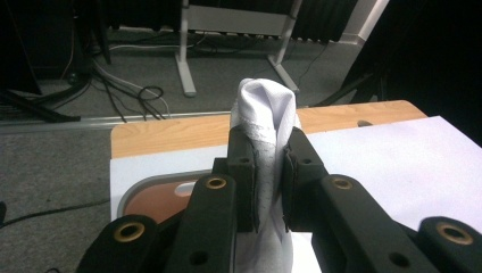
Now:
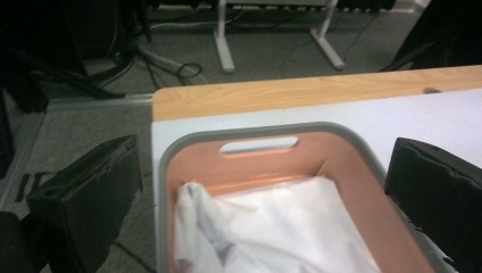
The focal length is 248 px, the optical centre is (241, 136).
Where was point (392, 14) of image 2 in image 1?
[340, 45]
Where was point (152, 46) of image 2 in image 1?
[112, 67]
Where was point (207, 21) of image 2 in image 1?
[169, 44]
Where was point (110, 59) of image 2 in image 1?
[65, 80]
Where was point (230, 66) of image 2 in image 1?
[191, 90]
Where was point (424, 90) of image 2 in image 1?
[358, 123]
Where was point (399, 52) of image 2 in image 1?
[346, 80]
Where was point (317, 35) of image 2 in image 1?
[275, 62]
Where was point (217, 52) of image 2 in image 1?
[179, 76]
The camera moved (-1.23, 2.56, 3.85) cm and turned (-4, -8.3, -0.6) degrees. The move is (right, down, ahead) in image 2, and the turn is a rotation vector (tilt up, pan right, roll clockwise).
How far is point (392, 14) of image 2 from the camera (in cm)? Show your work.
Same point in image 1: (340, 45)
Lens distortion: small
Corrected for the turn = (340, 45) rotated by (4, 8.3, 0.6) degrees = (390, 18)
Shift in y = 18 - 14 = 4 px, too small to triangulate
Depth by eye ≈ 231.3 cm
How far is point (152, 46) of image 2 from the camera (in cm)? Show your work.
Same point in image 1: (112, 67)
Lens distortion: small
Corrected for the turn = (112, 67) rotated by (4, 8.3, 0.6) degrees = (153, 52)
Shift in y = 52 - 46 = 6 px, too small to triangulate
Depth by eye ≈ 157.7 cm
